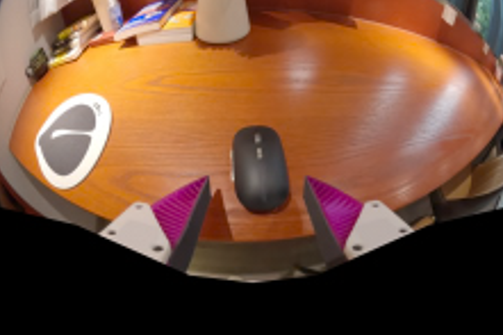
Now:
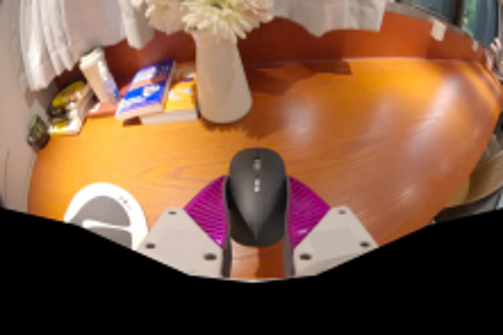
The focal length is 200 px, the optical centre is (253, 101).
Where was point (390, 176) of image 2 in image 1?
[394, 118]
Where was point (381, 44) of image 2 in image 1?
[389, 11]
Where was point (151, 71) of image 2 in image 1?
[157, 4]
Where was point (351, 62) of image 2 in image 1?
[358, 21]
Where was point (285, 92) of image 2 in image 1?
[286, 29]
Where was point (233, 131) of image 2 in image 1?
[225, 50]
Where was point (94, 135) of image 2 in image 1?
[90, 59]
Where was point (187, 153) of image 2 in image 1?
[174, 65]
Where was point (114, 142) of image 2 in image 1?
[107, 60]
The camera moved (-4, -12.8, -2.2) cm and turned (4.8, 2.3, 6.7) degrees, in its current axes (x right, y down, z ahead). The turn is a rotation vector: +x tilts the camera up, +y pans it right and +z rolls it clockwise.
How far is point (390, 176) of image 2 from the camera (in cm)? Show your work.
In image 1: (394, 118)
Lens distortion: too large to triangulate
Depth by eye ≈ 31.2 cm
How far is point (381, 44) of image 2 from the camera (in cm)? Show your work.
In image 1: (389, 11)
Lens distortion: too large to triangulate
Depth by eye ≈ 63.7 cm
